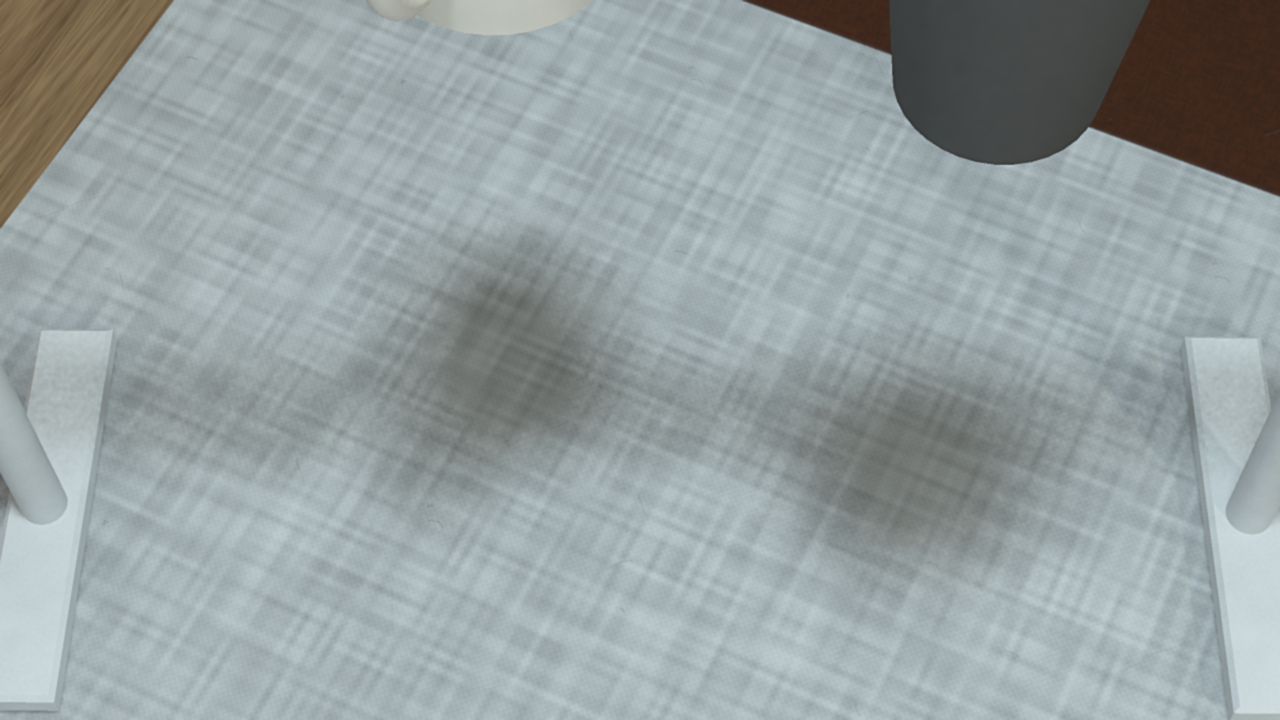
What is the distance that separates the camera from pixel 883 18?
197.9 cm

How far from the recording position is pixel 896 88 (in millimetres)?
592

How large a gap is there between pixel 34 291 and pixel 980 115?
19.29 inches

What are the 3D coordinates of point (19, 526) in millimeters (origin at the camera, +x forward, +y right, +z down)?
(853, -236, 63)

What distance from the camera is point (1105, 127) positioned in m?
1.92

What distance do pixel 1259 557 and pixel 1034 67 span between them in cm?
35.9

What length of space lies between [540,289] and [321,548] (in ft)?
0.47

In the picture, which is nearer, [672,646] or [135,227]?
[672,646]

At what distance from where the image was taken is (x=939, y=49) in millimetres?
550

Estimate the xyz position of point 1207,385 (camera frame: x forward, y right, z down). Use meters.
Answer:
(0.880, 0.223, 0.010)

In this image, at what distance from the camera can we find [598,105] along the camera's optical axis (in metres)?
0.97

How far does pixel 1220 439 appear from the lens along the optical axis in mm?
868

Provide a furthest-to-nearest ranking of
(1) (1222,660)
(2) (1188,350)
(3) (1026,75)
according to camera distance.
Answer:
(2) (1188,350) > (1) (1222,660) > (3) (1026,75)

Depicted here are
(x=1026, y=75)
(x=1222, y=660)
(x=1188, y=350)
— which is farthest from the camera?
(x=1188, y=350)

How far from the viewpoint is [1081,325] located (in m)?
0.91

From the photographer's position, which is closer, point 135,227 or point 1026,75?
point 1026,75

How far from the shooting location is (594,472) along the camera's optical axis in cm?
87.6

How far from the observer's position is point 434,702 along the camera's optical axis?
0.83 m

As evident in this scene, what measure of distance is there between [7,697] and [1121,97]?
1.33 metres

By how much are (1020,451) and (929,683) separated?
106mm

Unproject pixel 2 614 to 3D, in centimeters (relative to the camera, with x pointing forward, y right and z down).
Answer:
(83.5, -23.7, 9.5)

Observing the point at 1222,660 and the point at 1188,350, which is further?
the point at 1188,350

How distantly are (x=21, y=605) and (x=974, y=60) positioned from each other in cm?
45.7
